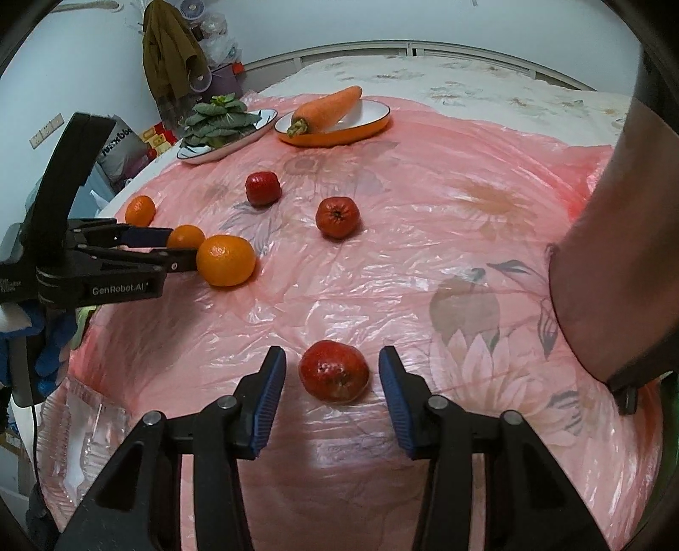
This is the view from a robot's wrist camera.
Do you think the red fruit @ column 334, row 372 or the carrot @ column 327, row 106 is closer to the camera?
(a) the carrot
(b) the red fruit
b
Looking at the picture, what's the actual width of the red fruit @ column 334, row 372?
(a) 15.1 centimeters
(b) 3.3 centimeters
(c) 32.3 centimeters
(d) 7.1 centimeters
b
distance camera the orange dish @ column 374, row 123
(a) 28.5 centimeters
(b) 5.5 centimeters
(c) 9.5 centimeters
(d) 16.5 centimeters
a
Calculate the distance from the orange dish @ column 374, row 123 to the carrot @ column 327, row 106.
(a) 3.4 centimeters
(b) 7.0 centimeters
b
